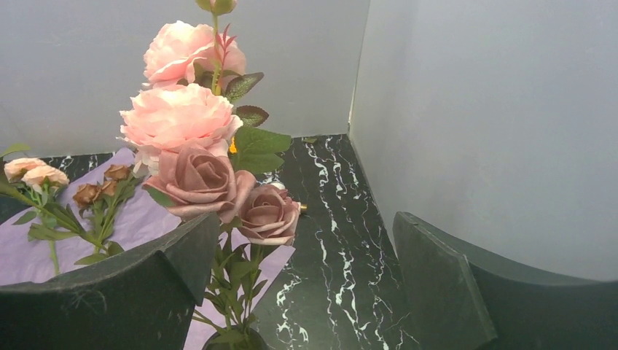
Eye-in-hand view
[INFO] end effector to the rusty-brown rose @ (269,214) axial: 4cm
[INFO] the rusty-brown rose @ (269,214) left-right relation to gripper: left
